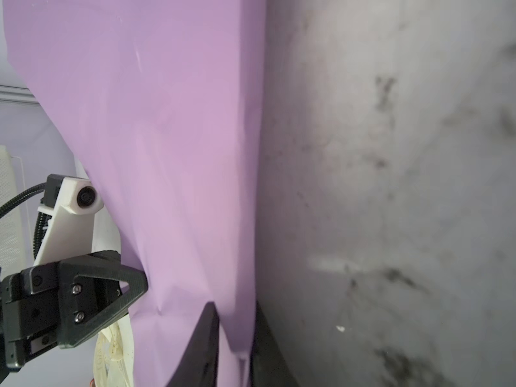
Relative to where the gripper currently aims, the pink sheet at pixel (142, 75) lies 4 cm to the left and 9 cm up.
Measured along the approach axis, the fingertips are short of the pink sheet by 5 cm.
